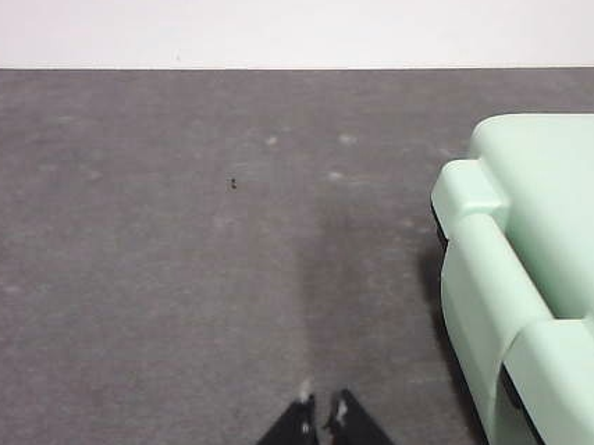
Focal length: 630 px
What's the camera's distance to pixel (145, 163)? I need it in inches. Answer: 19.3 inches
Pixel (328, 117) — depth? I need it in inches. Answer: 22.6 inches
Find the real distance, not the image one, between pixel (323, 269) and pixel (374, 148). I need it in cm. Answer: 18.2 centimetres
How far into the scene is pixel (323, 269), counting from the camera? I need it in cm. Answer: 36.4 centimetres
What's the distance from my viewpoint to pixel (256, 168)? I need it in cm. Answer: 48.0 centimetres
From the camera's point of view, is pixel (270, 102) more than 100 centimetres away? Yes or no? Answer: No
